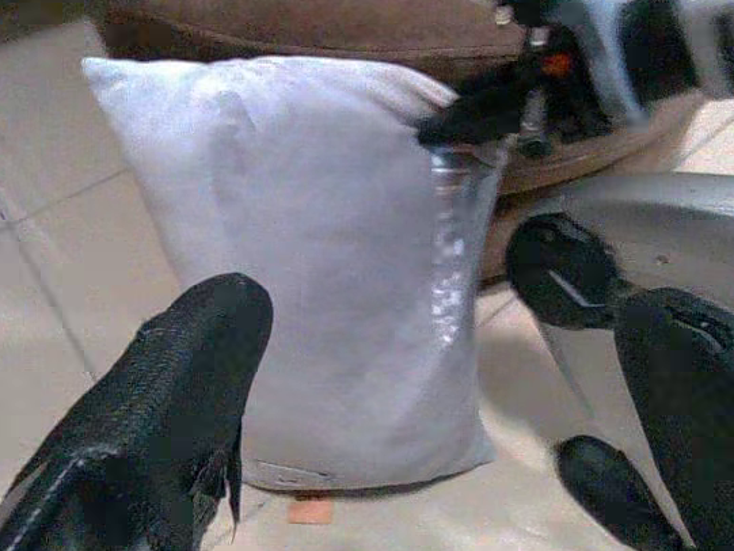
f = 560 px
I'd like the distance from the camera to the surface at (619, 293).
14.0 in
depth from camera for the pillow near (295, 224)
14.2 in
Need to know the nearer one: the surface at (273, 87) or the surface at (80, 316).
the surface at (273, 87)
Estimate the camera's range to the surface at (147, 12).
18.4 in
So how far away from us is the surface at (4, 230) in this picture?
32.2 in
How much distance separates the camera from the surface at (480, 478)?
23.8 in
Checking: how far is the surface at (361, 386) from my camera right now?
17.2 in
